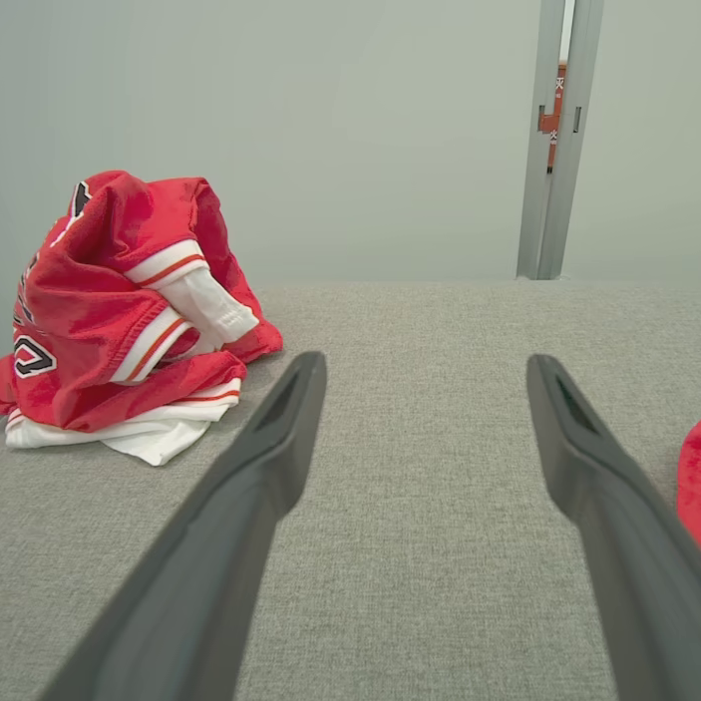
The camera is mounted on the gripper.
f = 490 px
the garment seen at (x=143, y=330) tip-to-tip length: 0.19 meters
